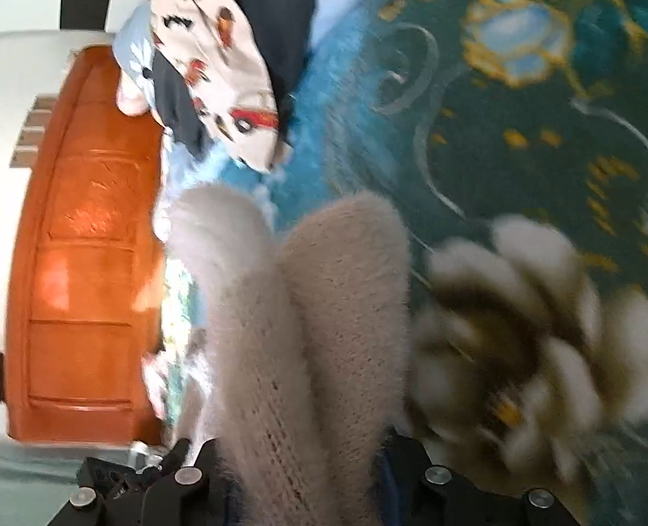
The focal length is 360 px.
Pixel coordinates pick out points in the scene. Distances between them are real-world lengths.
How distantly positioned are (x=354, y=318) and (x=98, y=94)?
1.554 metres

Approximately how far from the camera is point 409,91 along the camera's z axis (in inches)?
8.57

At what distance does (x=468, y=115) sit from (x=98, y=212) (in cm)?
122.4

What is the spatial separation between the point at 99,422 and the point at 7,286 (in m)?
0.568

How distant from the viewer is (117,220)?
1.075m

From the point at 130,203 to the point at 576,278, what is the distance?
4.207ft

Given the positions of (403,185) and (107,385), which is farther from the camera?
(107,385)

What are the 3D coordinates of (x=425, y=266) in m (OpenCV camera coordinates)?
(0.056, 0.001, 0.190)

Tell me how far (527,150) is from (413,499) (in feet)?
0.491

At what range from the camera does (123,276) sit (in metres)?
1.047

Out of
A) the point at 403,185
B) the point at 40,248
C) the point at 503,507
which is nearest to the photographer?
the point at 503,507

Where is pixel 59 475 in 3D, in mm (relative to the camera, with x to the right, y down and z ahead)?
(-950, 711, 821)

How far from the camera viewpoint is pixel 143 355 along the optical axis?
3.338 ft

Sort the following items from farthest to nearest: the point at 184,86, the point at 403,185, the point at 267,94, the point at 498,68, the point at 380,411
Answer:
the point at 184,86, the point at 267,94, the point at 403,185, the point at 498,68, the point at 380,411

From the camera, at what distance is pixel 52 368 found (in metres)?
0.851

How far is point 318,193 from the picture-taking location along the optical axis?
311mm

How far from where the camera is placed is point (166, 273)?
112.0 centimetres

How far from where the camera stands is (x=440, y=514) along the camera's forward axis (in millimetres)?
62

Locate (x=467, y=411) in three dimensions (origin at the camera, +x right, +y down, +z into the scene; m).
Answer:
(0.070, 0.069, 0.150)

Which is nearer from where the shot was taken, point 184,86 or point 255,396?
point 255,396

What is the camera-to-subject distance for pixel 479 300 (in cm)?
15.6

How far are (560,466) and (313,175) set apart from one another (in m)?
0.292
